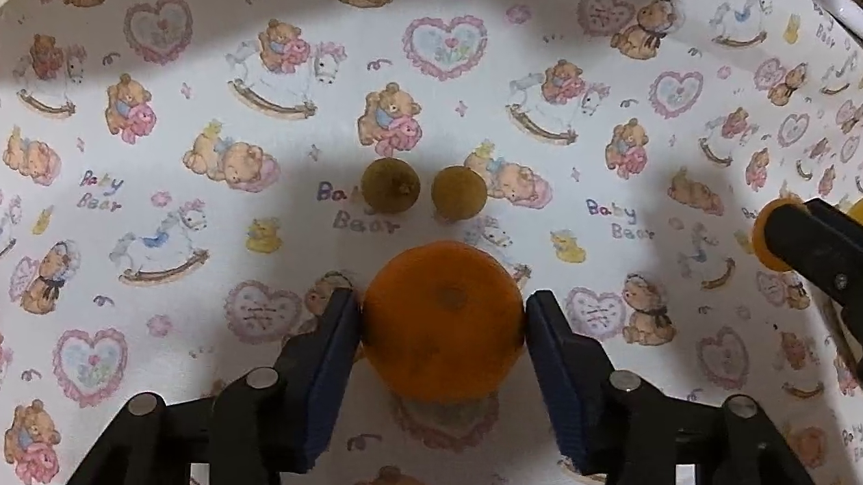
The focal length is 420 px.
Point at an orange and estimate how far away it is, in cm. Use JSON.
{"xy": [442, 308], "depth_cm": 10.7}
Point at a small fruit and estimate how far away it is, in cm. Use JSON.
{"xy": [389, 182], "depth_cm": 16.6}
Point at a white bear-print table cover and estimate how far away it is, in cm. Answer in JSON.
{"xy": [134, 157], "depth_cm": 16.7}
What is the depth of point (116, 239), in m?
0.141
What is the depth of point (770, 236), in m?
0.113
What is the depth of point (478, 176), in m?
0.180
